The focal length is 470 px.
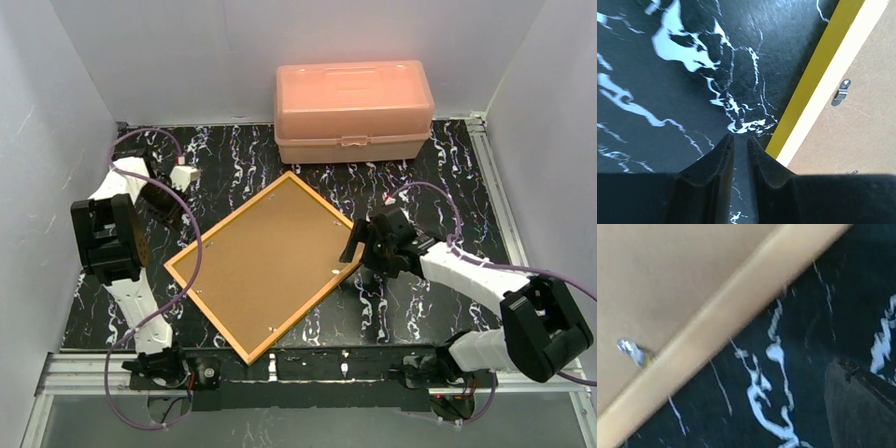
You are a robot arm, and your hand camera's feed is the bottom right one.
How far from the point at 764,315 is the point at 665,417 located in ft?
0.252

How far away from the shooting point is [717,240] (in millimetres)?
177

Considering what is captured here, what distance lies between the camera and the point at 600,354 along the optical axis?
0.217 m

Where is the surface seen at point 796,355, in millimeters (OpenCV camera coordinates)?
(19, 7, 189)

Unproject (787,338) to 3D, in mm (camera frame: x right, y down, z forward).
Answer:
(16, 1, 187)

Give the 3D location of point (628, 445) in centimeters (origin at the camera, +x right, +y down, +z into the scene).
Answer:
(-6.1, 5.7, 24.3)

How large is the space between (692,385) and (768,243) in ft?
0.256

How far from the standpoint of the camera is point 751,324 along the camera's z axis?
189mm

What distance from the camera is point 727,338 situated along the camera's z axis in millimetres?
193

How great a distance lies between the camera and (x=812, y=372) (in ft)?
0.623

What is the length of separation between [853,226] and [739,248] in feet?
0.137

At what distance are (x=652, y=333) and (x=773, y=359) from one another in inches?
2.11

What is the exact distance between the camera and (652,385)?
0.701 feet

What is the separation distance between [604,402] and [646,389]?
0.028 metres

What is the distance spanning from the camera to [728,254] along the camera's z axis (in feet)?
0.584

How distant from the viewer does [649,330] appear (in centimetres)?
20.3

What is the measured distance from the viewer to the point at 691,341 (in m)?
0.197
